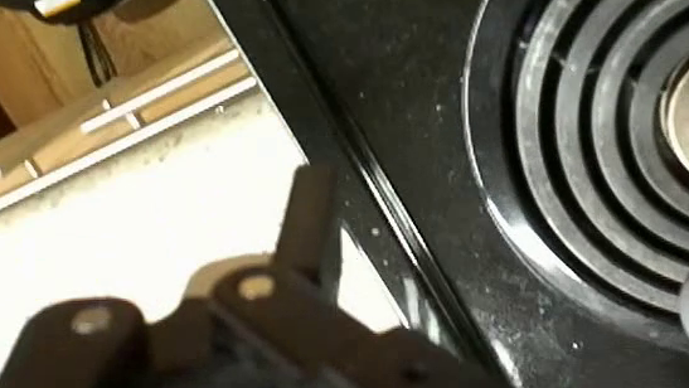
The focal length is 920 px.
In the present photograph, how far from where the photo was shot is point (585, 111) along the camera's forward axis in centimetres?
28.7

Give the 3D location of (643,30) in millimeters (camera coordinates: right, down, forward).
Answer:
(90, -49, 270)

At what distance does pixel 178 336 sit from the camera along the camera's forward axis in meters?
0.118

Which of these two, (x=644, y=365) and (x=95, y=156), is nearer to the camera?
(x=644, y=365)

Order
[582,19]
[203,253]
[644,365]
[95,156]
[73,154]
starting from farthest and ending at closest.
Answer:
1. [73,154]
2. [95,156]
3. [203,253]
4. [644,365]
5. [582,19]

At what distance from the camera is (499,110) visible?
298mm

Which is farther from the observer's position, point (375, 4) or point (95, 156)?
point (95, 156)

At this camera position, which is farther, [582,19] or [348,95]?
[348,95]

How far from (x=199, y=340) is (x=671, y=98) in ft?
0.678

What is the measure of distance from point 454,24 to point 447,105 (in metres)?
0.028

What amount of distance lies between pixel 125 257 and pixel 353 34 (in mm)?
179

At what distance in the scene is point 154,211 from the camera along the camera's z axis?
41.1 centimetres

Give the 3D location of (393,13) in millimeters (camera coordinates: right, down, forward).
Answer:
(16, -59, 295)

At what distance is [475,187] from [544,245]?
0.102ft

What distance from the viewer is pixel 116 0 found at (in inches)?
40.58

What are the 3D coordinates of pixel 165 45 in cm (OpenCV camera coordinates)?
(-24.0, -20.2, 126.1)

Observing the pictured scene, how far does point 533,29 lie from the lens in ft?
0.924

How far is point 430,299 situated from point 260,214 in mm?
97

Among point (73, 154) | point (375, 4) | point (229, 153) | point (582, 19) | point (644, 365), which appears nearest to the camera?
point (582, 19)

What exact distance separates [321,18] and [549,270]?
11.7 cm

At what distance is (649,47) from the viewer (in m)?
0.275

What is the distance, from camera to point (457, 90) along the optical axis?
30.2 cm

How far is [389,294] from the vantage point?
33.4 cm
